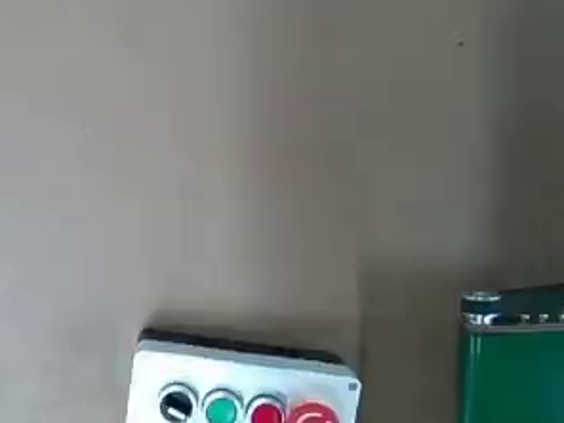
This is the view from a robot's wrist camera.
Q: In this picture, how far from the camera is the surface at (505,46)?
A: 0.617 meters
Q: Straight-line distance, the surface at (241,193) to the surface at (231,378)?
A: 0.148 meters
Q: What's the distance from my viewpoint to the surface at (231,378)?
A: 0.541 meters
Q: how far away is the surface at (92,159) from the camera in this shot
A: 0.576 meters
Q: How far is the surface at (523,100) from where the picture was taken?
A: 0.623 meters
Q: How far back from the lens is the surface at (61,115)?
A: 0.570 meters
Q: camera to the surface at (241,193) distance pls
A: 0.596 meters
